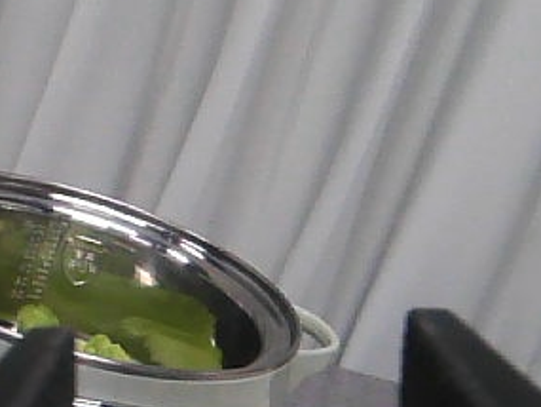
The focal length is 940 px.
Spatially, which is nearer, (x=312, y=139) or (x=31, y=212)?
(x=31, y=212)

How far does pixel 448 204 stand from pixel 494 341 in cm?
15.6

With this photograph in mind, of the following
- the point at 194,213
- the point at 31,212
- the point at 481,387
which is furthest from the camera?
the point at 194,213

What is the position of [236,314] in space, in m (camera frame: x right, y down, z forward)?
(-0.020, 0.063, 0.536)

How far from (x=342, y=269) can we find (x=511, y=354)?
19.4 cm

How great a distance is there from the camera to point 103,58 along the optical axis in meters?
0.756

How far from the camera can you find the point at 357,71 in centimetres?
80.4

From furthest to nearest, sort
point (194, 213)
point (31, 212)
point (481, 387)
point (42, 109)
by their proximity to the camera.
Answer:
point (194, 213) > point (42, 109) > point (31, 212) > point (481, 387)

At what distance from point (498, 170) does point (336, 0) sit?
0.682 feet

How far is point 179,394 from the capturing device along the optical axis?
0.392 metres

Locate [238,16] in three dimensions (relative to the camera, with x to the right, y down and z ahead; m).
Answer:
(-0.027, -0.154, 0.764)

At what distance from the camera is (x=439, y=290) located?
2.842 feet

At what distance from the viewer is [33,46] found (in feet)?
2.495

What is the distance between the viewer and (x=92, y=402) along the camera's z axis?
1.228ft

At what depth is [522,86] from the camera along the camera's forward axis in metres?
0.823

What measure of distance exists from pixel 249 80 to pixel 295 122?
0.201 feet

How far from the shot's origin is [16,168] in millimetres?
763

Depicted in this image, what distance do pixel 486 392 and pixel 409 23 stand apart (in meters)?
0.712

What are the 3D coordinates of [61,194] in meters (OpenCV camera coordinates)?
(-0.129, -0.005, 0.574)

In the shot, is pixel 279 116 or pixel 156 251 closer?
pixel 156 251

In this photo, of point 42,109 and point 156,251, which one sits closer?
point 156,251

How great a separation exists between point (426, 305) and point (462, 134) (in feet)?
0.524

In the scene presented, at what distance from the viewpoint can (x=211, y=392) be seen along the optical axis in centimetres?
40.3
